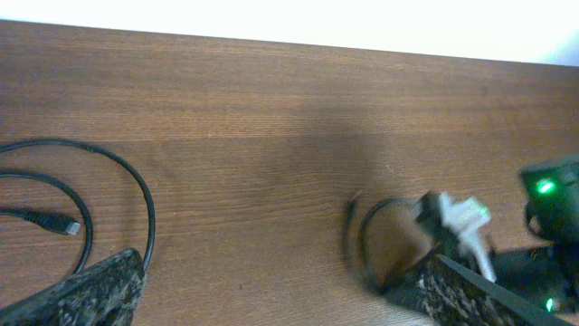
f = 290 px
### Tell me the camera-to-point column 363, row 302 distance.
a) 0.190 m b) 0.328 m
b

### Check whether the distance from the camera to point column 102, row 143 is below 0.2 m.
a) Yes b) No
b

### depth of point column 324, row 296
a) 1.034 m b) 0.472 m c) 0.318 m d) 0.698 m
c

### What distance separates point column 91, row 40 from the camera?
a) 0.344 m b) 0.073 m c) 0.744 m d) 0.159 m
a

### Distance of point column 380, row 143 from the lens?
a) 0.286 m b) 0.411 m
b

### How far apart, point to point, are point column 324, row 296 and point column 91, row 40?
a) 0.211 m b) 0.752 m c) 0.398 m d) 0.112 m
c

